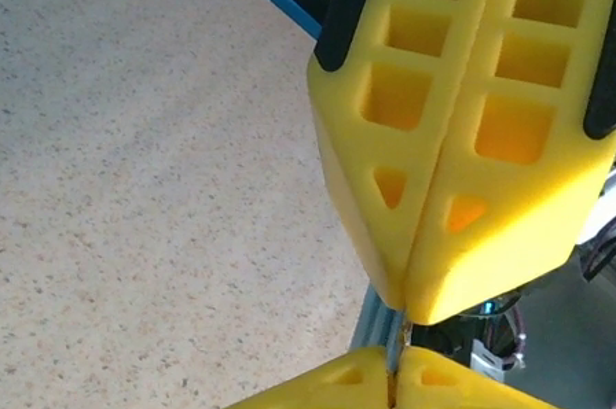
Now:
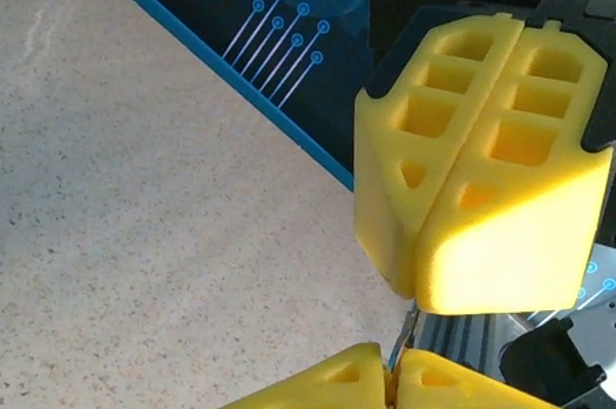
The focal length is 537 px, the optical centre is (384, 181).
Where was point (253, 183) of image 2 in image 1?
[220, 39]
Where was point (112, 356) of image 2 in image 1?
[85, 214]
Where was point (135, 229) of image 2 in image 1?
[96, 89]
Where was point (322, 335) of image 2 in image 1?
[298, 192]
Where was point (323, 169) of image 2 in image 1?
[295, 24]
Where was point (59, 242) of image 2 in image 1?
[14, 102]
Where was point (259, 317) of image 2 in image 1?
[233, 175]
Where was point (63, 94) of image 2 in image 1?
out of view
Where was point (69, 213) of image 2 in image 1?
[21, 72]
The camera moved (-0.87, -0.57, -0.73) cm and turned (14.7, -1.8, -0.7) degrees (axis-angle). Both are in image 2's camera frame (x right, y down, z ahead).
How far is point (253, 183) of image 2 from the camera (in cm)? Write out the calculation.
Match in image 1: (220, 39)
Lens distortion: small
With the camera's turn undone = (220, 39) rotated by (-14.7, 1.8, 0.7) degrees = (244, 179)
Disparity in x = 244 − 253 = -9 px, too small to triangulate
Depth ≈ 58.9 cm
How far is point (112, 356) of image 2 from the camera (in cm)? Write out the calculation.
Match in image 1: (85, 214)
Lens distortion: small
With the camera's turn undone = (85, 214) rotated by (-14.7, 1.8, 0.7) degrees = (92, 352)
Disparity in x = 92 − 112 = -20 px
Pixels from centre = 92 − 384 = -292 px
Depth = (focal length × move right − pixels from centre × move ahead) ÷ disparity = (537 × (-0.87) − (-292) × (-0.73)) ÷ (-20) = (-467.19 − 213.16) ÷ (-20) = -680.35 ÷ (-20) = 34.0 cm
